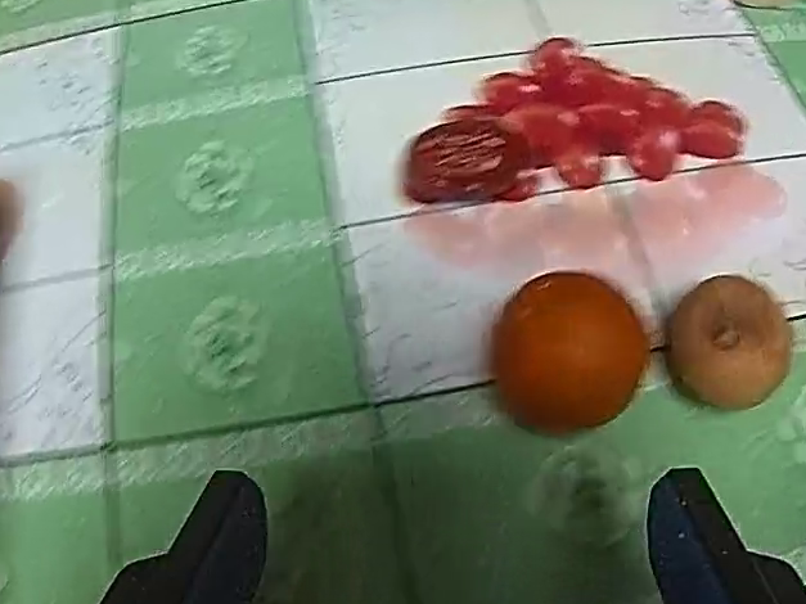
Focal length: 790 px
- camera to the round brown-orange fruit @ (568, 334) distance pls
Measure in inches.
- 6 in
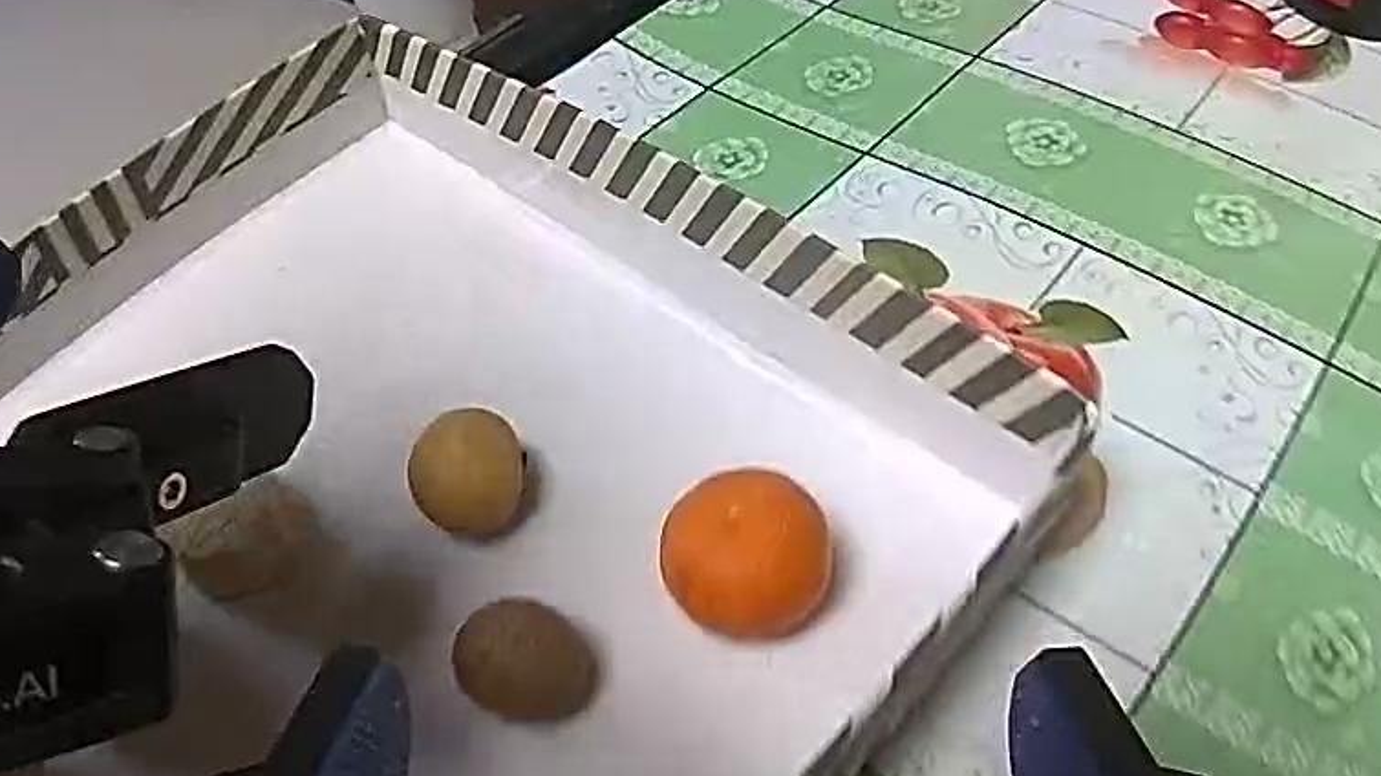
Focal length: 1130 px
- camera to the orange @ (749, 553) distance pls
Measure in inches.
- 7 in
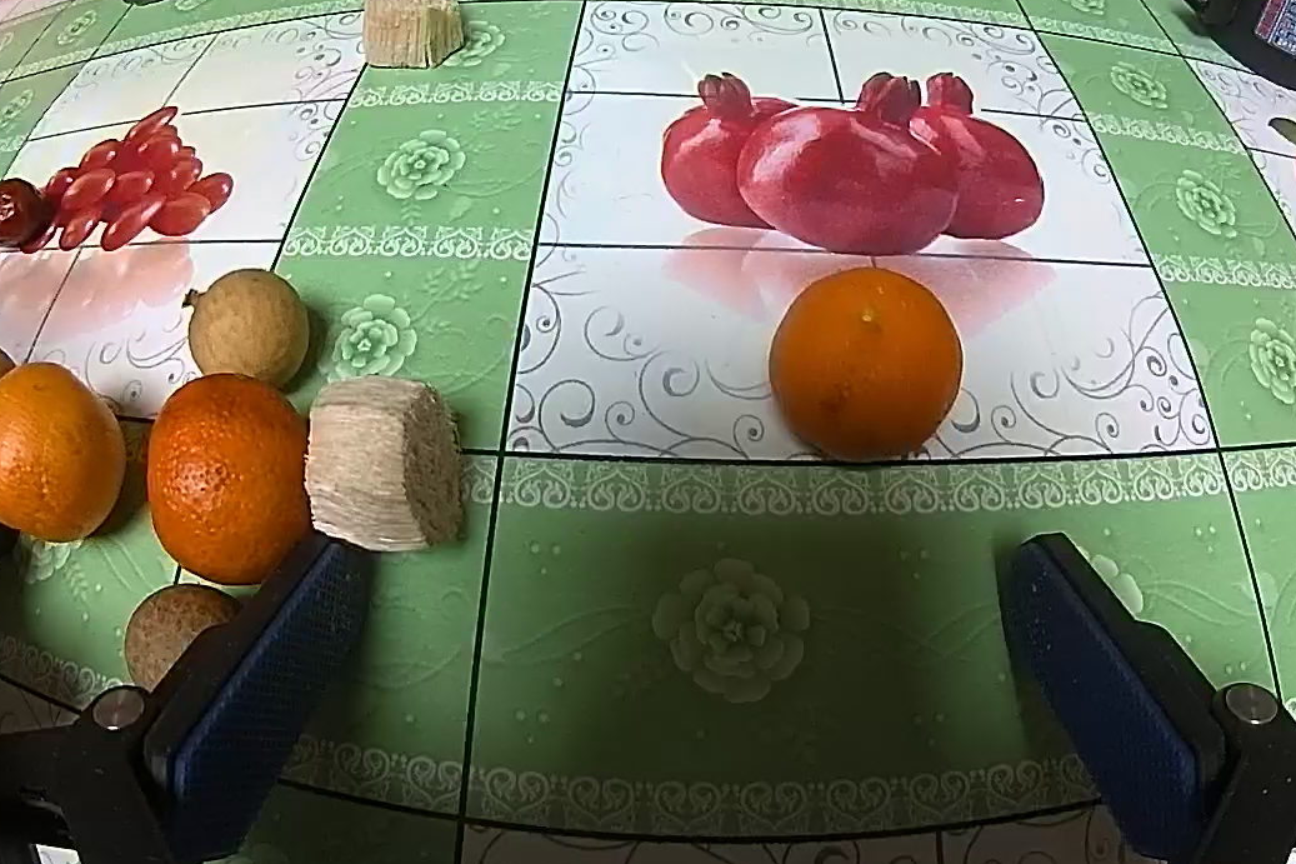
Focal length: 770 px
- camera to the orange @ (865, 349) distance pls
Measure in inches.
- 4 in
